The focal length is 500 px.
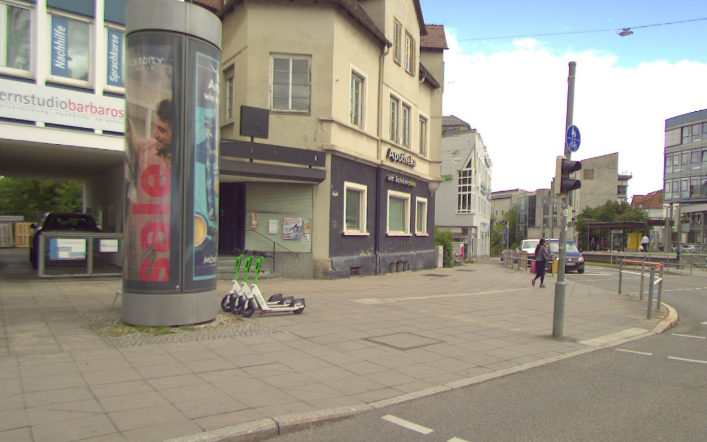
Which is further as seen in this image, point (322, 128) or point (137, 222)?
point (322, 128)

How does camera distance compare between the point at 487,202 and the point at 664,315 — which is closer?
the point at 664,315

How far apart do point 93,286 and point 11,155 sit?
17.0ft

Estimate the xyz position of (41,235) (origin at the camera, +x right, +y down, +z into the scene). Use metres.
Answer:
(-7.51, 0.34, 12.59)

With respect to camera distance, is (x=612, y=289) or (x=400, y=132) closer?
(x=612, y=289)

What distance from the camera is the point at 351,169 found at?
58.4 ft

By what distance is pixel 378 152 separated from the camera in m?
19.8

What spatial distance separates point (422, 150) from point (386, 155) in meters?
5.42

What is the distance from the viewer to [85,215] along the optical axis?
51.9 feet

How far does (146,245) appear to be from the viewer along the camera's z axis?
777cm

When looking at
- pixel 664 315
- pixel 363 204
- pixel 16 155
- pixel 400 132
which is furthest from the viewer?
pixel 400 132

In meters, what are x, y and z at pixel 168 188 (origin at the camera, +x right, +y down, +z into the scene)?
(-2.78, -0.47, 7.80)

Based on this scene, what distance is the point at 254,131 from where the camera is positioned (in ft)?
47.7

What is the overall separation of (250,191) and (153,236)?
8.52 metres

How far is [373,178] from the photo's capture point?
19426mm

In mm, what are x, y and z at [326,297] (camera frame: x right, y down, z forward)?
(-616, 1730, 11804)

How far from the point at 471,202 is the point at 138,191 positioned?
34560 mm

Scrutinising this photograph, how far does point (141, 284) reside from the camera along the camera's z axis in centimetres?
771

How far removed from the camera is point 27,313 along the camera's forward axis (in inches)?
337

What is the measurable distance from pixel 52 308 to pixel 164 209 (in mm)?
3178

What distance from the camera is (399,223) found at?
2223 cm

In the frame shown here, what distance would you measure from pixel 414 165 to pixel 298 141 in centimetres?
800

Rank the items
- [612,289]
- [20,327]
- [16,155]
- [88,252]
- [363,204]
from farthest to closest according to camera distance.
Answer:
[363,204]
[612,289]
[16,155]
[88,252]
[20,327]
